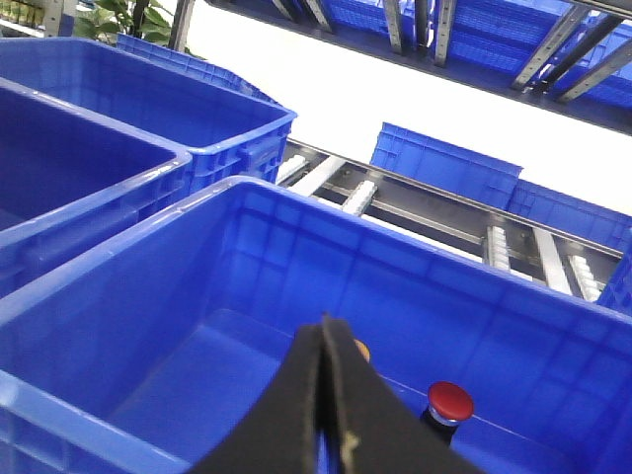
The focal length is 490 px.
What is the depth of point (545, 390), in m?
0.468
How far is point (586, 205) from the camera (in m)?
1.722
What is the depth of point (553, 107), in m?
1.975
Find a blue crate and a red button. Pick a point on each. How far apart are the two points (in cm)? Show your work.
Blue crate: pixel (472, 175), depth: about 146.4 cm
Red button: pixel (448, 399), depth: about 41.2 cm
Offset across the image: about 47.1 cm
Depth offset = 146.4 - 41.2 = 105.2 cm
Total distance = sqrt(offset across the image^2 + depth offset^2) = sqrt(47.1^2 + 105.2^2) = 115.3 cm
